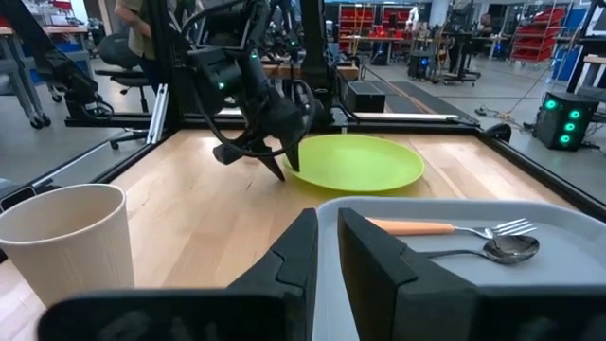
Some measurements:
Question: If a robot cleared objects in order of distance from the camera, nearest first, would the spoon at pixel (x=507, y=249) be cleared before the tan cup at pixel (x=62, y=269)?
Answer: no

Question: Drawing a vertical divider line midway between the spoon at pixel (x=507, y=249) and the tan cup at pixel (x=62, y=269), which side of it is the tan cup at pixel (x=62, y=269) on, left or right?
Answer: left

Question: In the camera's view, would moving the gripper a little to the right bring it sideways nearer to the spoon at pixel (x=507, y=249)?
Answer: yes

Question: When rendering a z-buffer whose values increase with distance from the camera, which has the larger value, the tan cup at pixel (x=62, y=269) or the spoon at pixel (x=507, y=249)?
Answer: the spoon

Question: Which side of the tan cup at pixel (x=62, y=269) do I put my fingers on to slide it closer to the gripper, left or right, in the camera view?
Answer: left

